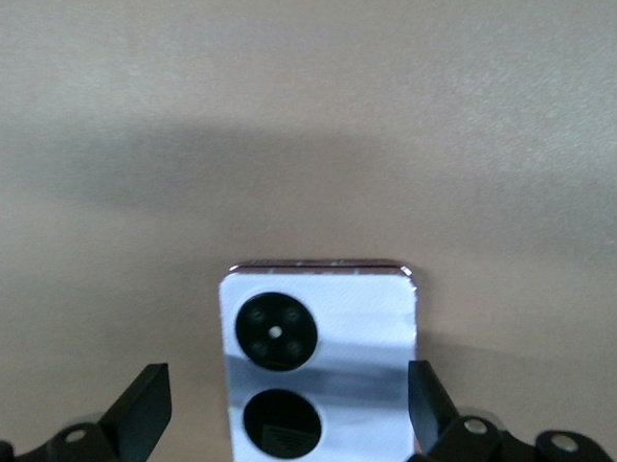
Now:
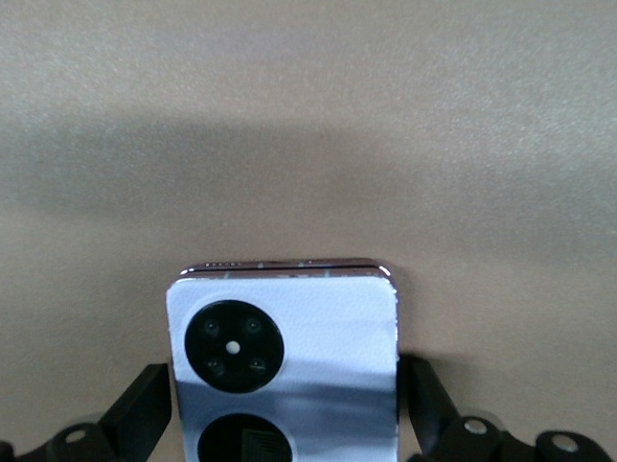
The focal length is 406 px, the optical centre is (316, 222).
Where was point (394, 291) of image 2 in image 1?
[414, 288]
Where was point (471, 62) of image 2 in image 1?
[484, 91]
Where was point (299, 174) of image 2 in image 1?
[333, 185]
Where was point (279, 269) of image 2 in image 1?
[315, 267]
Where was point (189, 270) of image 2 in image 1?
[239, 265]
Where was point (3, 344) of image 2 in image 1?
[80, 324]
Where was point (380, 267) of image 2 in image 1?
[402, 267]
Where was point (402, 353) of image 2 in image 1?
[420, 342]
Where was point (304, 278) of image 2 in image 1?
[337, 275]
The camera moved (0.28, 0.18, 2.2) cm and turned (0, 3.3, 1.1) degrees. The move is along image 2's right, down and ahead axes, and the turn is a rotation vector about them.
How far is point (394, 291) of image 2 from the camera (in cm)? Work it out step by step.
Match in image 1: (414, 288)
Lens distortion: small
With the camera's turn undone = (414, 288) rotated by (0, -3.3, -1.1) degrees = (391, 286)
Disparity in y = 286 - 291 = -5 px, too small to triangulate
Depth ≈ 12.2 cm
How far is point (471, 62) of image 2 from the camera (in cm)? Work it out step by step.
Match in image 1: (484, 91)
Lens distortion: small
With the camera's turn undone = (484, 91) rotated by (0, -3.3, -1.1) degrees = (455, 91)
Disparity in y = 91 - 62 = 29 px
Pixels from centre = 91 - 222 = -131 px
Depth = (focal length × move down - pixels from centre × move ahead) / disparity = (406 × 0.18 - (-131) × 2.2) / 29 = (73.08 - (-288.2)) / 29 = 361.28 / 29 = 12.5 cm
